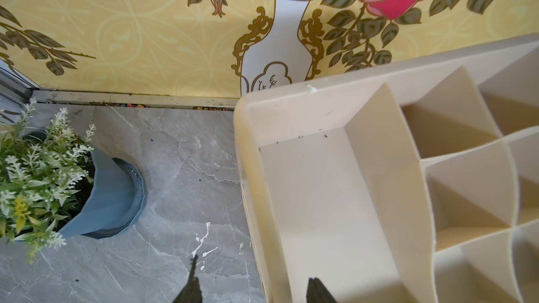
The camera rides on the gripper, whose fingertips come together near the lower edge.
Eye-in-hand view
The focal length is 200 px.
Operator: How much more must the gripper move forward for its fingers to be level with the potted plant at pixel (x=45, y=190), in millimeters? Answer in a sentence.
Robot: In the gripper's forward direction, the gap from the tips to the potted plant at pixel (x=45, y=190) measures 107 millimeters.
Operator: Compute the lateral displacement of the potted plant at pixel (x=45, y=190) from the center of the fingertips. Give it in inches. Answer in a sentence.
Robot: The side offset from the fingertips to the potted plant at pixel (x=45, y=190) works out to 7.9 inches left.
